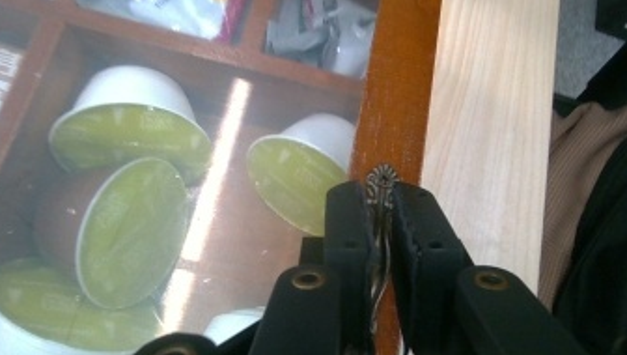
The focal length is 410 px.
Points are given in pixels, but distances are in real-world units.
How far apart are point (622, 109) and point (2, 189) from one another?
35.6 centimetres

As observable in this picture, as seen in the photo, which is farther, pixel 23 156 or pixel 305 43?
pixel 305 43

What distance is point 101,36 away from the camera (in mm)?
146

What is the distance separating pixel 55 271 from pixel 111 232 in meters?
0.02

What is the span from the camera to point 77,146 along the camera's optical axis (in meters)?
0.14

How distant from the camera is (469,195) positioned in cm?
20.5

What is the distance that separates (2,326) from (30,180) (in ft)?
0.15

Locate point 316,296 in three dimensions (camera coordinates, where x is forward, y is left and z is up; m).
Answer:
(0.068, -0.001, -0.020)

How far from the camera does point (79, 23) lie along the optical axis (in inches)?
5.66

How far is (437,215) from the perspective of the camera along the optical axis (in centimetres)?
8.9

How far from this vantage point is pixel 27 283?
5.03 inches

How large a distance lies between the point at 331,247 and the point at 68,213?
9.8 centimetres

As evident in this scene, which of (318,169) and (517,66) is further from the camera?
(517,66)

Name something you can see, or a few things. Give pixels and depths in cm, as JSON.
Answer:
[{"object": "small brass handle", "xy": [379, 184], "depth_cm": 12.1}]

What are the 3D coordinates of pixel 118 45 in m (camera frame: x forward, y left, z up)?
(0.150, 0.069, 0.047)

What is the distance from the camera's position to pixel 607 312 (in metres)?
0.22

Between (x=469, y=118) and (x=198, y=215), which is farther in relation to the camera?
(x=469, y=118)

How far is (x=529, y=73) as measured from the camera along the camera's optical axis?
0.767 feet
